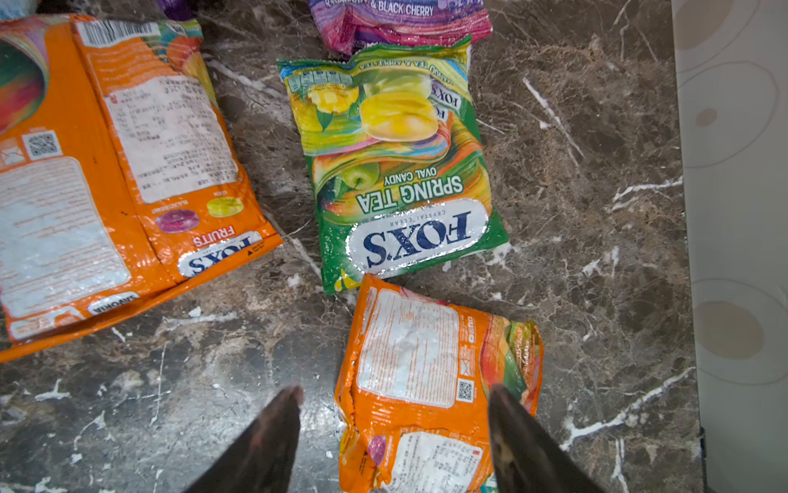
**Question:** The gripper's maximum opening is 30 centimetres. Is the green packet at (384, 114) too wide to go between the fingers?
Options: No | Yes
**Answer:** No

**Question:** To place the orange snack packet at (129, 209) at the green packet at (384, 114), would a person move it down or up in the picture?
Options: down | up
**Answer:** up

**Question:** Relative to the green packet at (384, 114), tell me if the orange snack packet at (129, 209) is right or left in the image.
Options: left | right
**Answer:** left

